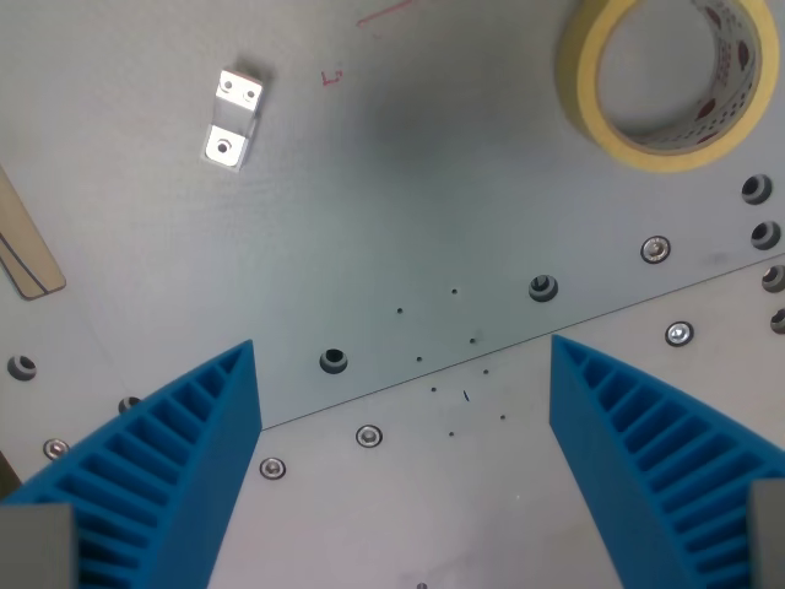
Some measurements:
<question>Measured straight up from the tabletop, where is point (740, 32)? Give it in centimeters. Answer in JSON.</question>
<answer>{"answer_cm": 3.6}</answer>
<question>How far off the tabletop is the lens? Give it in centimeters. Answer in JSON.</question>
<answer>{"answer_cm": 42.3}</answer>
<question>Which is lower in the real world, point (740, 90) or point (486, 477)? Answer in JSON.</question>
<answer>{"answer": "point (486, 477)"}</answer>
